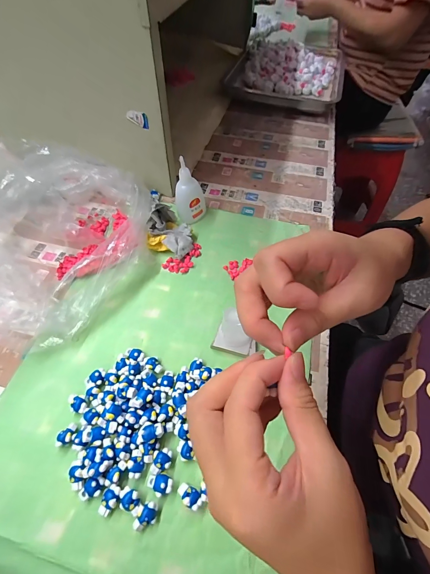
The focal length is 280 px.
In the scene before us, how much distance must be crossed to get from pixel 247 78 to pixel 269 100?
0.12 meters

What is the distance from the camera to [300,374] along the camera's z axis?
15.4cm

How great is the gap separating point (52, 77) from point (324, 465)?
0.48 m

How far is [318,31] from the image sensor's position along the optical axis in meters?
0.73

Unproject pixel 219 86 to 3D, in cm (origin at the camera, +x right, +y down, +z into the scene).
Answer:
(0.9, -41.7, 58.6)

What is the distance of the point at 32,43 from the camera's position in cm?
32.8

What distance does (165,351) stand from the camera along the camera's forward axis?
0.31 meters

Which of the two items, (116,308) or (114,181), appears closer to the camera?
(116,308)

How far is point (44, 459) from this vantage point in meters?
0.26

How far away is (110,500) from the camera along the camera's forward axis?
0.752 feet

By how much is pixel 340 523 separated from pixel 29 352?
31.5 centimetres

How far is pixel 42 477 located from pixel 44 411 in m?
0.06

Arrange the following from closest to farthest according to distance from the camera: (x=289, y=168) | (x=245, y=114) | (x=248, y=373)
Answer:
(x=248, y=373) → (x=289, y=168) → (x=245, y=114)

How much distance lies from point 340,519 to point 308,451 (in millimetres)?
28

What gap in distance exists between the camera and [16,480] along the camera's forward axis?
24.5 cm

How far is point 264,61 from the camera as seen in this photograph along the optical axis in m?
0.62

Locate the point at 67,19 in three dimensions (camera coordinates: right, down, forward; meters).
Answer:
(-0.160, -0.290, 0.305)

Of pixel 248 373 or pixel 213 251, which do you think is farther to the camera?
pixel 213 251

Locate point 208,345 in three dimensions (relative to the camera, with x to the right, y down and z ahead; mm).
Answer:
(-7, 66, 316)

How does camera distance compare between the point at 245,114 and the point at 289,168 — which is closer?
the point at 289,168

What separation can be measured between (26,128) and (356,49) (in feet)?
2.49

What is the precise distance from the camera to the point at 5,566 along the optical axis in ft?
0.70

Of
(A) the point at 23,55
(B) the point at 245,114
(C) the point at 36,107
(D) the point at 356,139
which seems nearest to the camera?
(A) the point at 23,55
